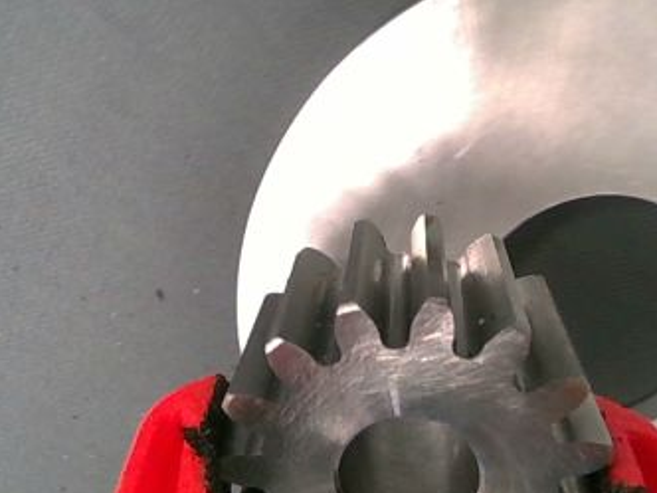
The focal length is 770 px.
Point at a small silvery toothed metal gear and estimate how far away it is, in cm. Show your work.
Location: (418, 436)
Opposite edges: (262, 489), (575, 355)
Size in the image = sqrt((575 - 262)**2 + (489 - 355)**2) = 340 px
True size ~ 3.6 cm
Distance from the camera = focal length * true size / size in the image = 770 * 3.6 / 340 = 8.2 cm
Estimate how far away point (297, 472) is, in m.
0.082
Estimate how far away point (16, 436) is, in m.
0.165
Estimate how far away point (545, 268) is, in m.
0.147
